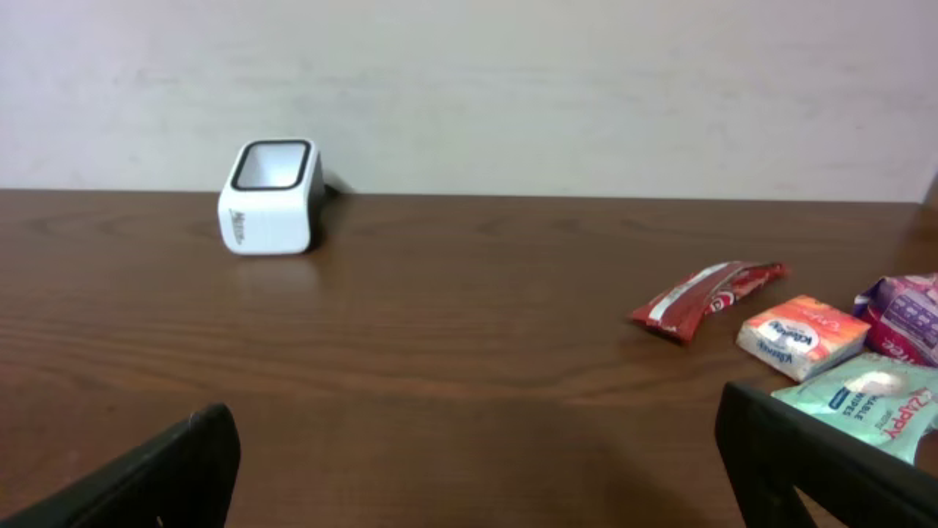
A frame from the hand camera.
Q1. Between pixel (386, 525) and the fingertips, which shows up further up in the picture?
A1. the fingertips

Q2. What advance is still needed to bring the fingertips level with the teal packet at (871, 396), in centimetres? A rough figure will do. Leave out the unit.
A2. 15

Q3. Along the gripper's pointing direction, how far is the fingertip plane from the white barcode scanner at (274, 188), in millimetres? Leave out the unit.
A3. 383

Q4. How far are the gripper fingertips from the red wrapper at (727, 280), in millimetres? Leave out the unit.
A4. 371

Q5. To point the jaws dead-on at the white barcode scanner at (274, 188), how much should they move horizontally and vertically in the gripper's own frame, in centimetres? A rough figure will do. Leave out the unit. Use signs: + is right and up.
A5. [-19, -6]

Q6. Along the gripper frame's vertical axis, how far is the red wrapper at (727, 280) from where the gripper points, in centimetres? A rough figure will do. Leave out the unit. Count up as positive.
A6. -11

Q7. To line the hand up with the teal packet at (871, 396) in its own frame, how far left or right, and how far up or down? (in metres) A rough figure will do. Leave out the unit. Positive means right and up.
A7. [0.24, -0.11]

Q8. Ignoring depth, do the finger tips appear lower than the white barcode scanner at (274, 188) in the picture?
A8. yes

